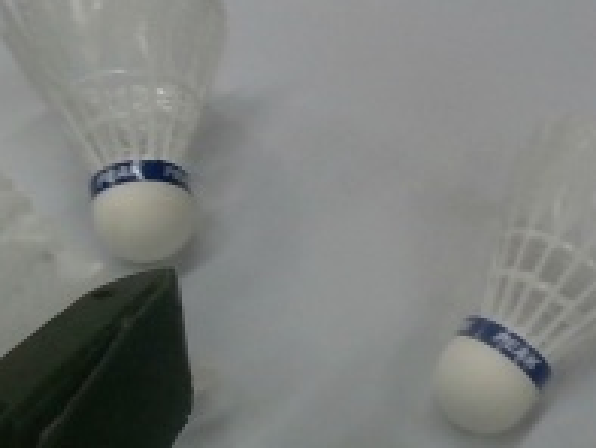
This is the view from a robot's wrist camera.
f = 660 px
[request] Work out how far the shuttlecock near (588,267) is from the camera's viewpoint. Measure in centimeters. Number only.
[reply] 15.2
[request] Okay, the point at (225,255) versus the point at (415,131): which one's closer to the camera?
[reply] point at (225,255)
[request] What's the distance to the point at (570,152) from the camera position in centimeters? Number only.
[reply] 16.1
